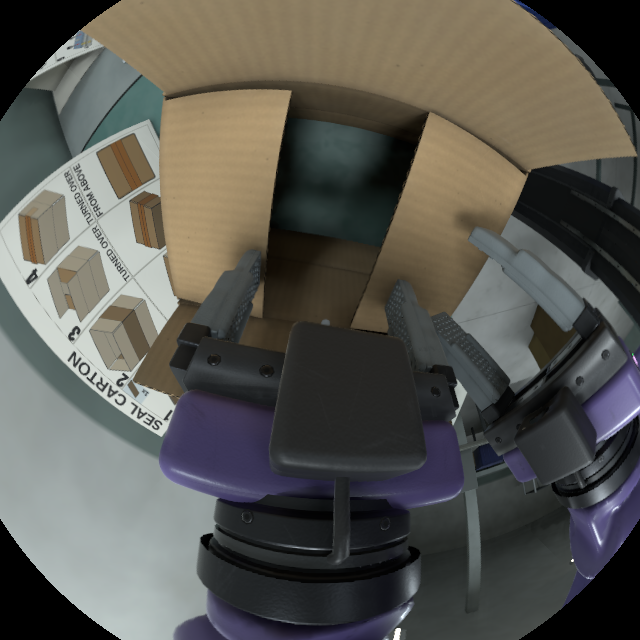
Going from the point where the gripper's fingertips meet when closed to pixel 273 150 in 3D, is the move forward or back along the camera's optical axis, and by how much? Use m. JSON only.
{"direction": "back", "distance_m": 0.058}

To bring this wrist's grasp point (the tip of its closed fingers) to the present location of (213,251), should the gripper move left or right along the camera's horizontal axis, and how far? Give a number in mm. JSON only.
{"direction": "left", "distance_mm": 81}

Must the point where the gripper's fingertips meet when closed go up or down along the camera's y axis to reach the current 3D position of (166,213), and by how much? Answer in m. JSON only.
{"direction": "up", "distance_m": 0.049}

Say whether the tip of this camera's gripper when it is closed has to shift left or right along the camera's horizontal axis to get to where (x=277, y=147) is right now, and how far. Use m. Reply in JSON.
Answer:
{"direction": "left", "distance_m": 0.028}

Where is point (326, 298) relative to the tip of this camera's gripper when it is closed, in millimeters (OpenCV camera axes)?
(1, 7, 61)

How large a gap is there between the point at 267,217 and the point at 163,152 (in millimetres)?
90

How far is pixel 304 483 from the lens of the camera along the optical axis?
0.150ft

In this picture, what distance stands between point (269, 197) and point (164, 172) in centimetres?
8.1

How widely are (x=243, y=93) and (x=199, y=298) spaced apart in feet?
0.52

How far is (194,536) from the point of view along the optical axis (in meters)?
0.30

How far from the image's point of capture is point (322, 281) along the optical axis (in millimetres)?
237

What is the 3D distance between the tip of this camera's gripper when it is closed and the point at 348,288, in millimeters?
84

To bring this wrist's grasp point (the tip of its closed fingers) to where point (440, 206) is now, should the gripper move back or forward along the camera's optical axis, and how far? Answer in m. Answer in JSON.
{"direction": "back", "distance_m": 0.043}

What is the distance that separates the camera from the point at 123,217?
203mm

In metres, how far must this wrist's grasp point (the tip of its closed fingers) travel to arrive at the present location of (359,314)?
0.04

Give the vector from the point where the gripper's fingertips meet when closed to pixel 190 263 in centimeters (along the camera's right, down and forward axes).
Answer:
(-10.6, -1.6, -0.2)

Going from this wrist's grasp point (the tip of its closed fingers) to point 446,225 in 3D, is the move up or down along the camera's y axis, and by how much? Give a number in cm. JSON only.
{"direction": "up", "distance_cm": 3.3}

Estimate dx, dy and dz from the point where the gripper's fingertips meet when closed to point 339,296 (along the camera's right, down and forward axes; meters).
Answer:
(0.014, 0.004, 0.067)

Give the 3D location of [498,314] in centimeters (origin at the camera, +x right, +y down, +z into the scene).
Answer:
(139.2, -4.3, 138.9)

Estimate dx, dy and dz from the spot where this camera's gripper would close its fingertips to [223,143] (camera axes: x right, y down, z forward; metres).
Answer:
(-0.061, -0.073, -0.062)
